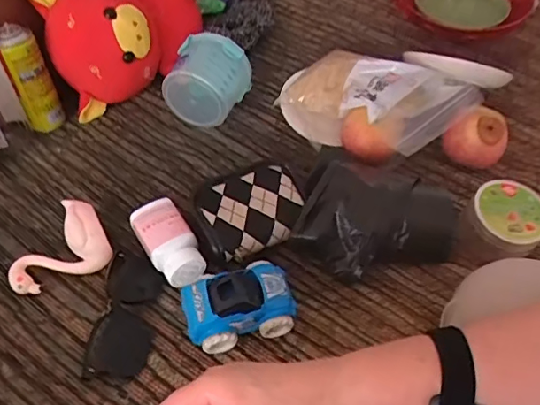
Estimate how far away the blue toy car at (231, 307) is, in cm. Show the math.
Opposite edges: (186, 329), (294, 298)
Physical size ≈ 10.9 cm
Apparent size = √((294 − 186)² + (329 − 298)²) = 112 px
Focal length ≈ 530 px
Distance from the camera = focal length × physical size ÷ apparent size = 530 × 10.9 ÷ 112 = 51.6 cm
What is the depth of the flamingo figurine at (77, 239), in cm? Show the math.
Opposite edges: (7, 280), (109, 242)
Physical size ≈ 11.4 cm
Apparent size = √((109 − 7)² + (280 − 242)²) = 109 px
Distance from the camera = focal length × physical size ÷ apparent size = 530 × 11.4 ÷ 109 = 55.4 cm
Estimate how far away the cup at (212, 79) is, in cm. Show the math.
Opposite edges: (235, 43), (176, 116)
Physical size ≈ 12.5 cm
Apparent size = √((235 − 176)² + (116 − 43)²) = 94 px
Distance from the camera = focal length × physical size ÷ apparent size = 530 × 12.5 ÷ 94 = 70.5 cm
